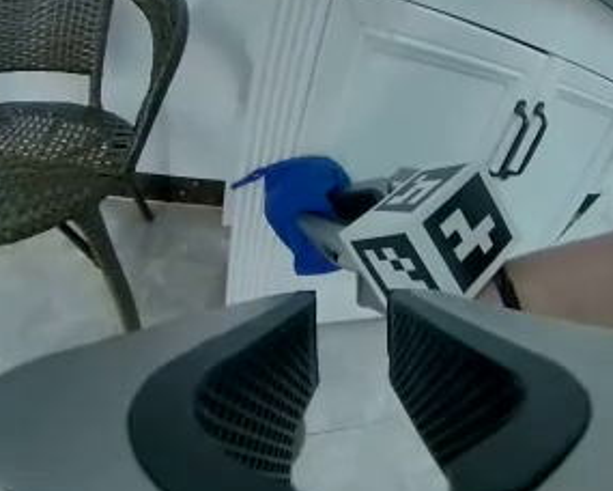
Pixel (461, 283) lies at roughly 0.18 m from the camera.
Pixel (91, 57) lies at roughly 0.49 m from the camera.
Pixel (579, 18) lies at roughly 0.24 m from the camera.
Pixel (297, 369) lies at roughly 0.12 m from the camera.
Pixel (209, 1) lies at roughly 0.58 m from the camera.
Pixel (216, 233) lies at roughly 0.92 m from the camera.
